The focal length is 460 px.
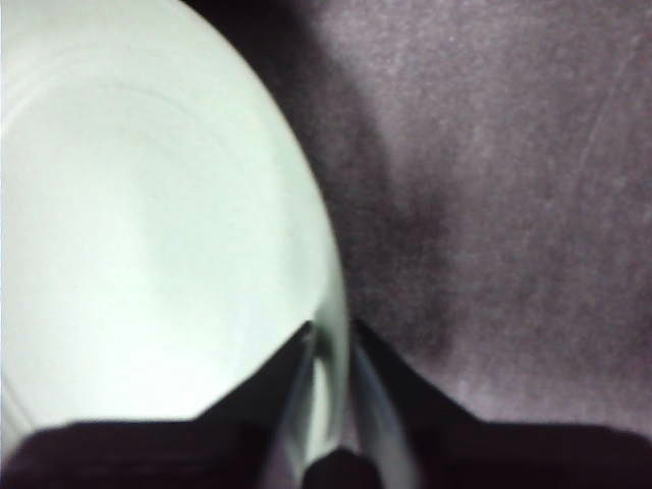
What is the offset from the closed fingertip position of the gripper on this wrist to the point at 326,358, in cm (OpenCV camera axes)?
(-0.2, 0.8, 0.1)

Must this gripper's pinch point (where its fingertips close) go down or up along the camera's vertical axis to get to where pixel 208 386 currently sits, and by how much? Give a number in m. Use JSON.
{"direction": "down", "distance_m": 0.023}

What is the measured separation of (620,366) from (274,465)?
3.57 inches

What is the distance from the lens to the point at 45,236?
17.6 centimetres

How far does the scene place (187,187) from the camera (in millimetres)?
151

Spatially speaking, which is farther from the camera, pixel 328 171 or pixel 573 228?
pixel 328 171

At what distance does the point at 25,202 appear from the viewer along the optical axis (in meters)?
0.176

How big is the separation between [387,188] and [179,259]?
0.243ft

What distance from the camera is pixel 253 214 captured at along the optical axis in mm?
144

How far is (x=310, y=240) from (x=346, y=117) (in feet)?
0.127

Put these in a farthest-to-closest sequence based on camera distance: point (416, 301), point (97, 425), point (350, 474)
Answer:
point (416, 301)
point (350, 474)
point (97, 425)

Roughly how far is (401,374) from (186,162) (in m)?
0.097

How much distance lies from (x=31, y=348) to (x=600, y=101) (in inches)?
8.43

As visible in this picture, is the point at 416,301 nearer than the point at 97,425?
No

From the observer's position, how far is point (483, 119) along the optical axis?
0.405 ft

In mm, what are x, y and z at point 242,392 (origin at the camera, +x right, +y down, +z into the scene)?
(-18, 29, 89)

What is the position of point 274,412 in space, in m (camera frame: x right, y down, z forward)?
(-0.011, 0.030, 0.082)

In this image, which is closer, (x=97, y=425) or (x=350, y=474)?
(x=97, y=425)

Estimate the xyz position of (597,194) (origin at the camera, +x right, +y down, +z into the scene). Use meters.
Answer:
(0.065, -0.012, 0.115)

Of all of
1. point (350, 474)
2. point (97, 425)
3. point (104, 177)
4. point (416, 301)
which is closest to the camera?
point (97, 425)

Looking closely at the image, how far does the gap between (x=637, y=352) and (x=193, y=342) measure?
13.1 cm

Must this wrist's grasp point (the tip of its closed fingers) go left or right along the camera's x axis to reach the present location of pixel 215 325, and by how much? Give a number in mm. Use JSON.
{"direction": "left", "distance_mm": 40}

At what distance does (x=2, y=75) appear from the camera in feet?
0.547

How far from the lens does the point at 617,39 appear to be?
0.360ft

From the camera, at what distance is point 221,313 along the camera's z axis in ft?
0.500

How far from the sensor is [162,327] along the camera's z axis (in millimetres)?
162

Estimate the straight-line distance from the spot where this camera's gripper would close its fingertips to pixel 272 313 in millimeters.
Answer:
23
